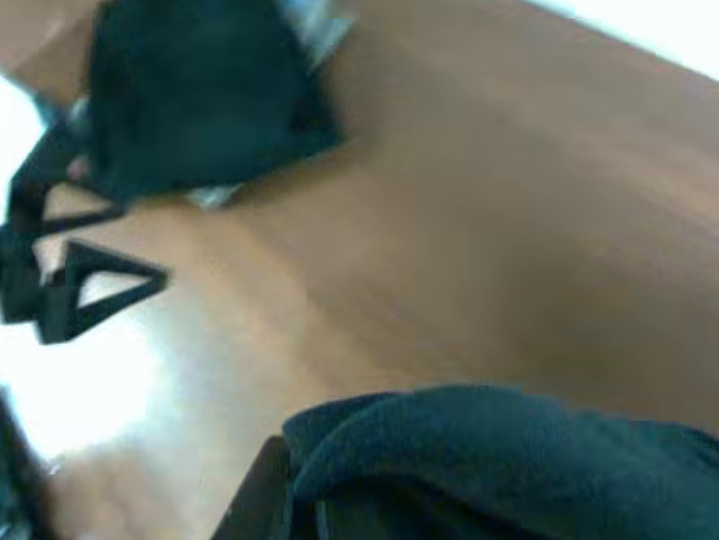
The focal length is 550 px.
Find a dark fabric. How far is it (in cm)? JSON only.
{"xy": [212, 114], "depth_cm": 55.7}
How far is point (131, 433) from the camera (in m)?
0.51
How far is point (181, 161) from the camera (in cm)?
55.6
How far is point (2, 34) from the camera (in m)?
0.84
